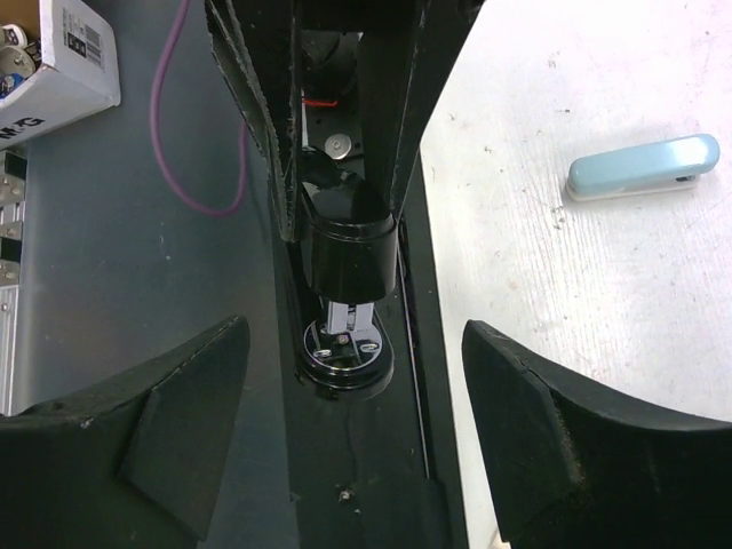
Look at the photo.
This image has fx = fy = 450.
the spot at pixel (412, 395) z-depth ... 41.7 centimeters
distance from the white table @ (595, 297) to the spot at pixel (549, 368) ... 32.7 centimeters
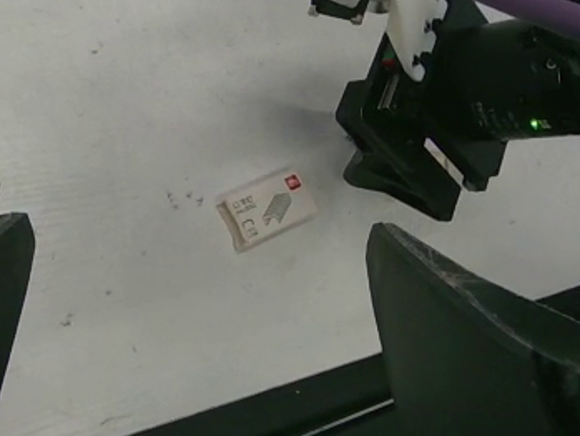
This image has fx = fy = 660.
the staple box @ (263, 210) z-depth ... 38.1 centimeters
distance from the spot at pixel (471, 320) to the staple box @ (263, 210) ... 29.2 centimeters
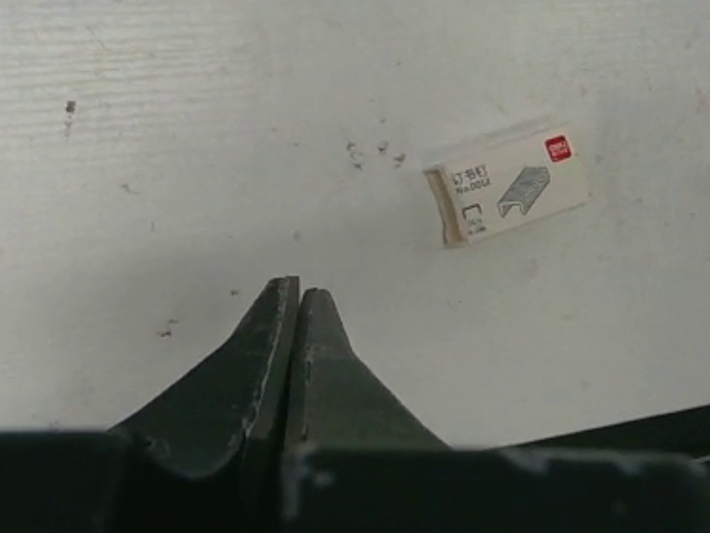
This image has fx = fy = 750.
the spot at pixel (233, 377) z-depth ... 9.5 centimeters
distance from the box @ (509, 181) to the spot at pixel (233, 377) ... 18.7 centimeters
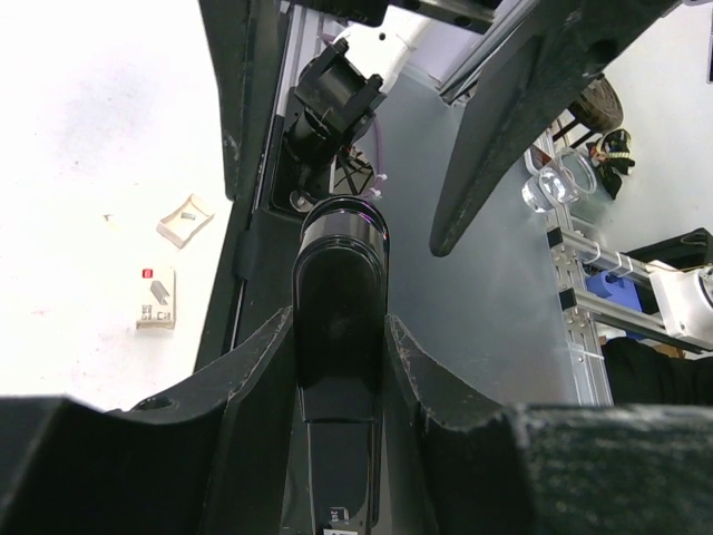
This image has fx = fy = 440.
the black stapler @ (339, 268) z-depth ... 12.5 centimeters
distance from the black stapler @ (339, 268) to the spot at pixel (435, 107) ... 70.0 centimeters
